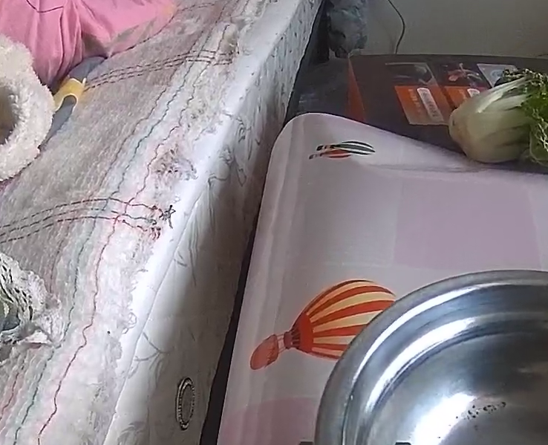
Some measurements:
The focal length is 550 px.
So how far away from us is the spot at x=24, y=111 in this picture in cm? Roughly is fine.
37
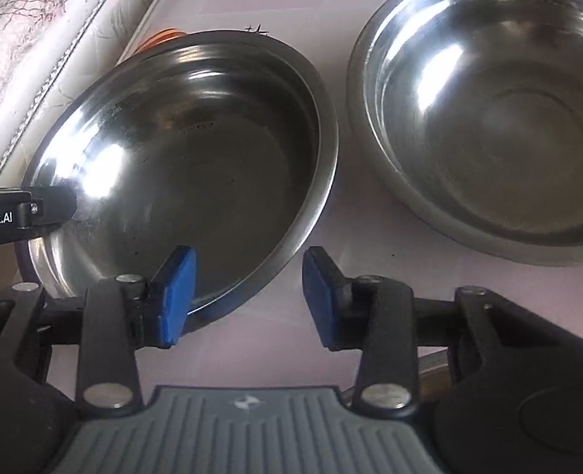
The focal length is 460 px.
So how far away from us is the spot at x=373, y=78 in this picture in cm? Roughly is fine.
20
